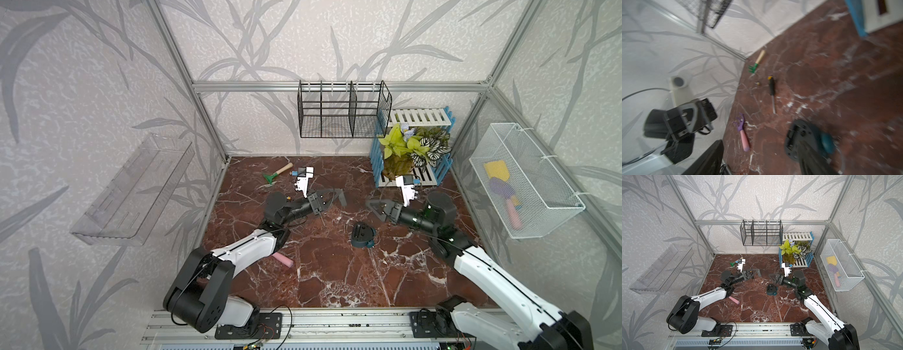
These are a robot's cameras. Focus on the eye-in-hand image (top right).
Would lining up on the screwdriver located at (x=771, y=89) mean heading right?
Yes.
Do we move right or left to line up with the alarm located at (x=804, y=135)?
My answer: right.
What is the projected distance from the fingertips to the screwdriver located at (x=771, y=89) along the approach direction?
Estimated 31.0 centimeters.
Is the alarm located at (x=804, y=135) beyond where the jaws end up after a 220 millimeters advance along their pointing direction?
No.
